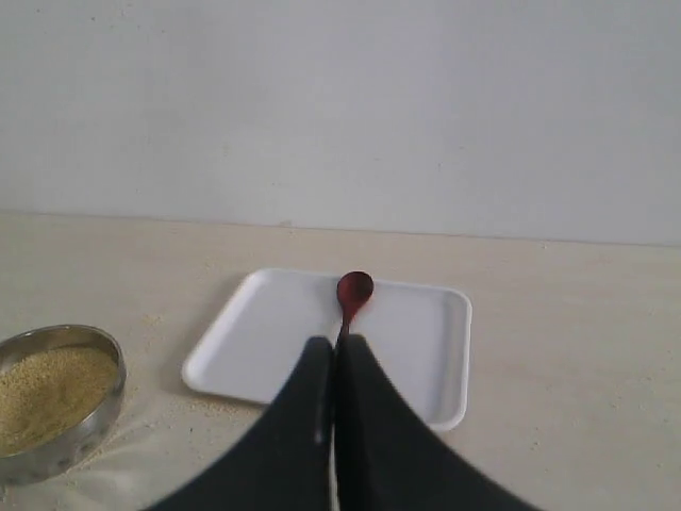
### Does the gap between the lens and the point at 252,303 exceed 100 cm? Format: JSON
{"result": false}

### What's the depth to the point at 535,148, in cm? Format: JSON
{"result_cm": 62.1}

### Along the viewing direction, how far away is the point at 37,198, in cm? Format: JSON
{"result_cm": 82.4}

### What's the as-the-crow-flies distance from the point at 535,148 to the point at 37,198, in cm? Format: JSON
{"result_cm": 73.0}

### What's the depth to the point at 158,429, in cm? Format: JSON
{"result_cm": 45.5}

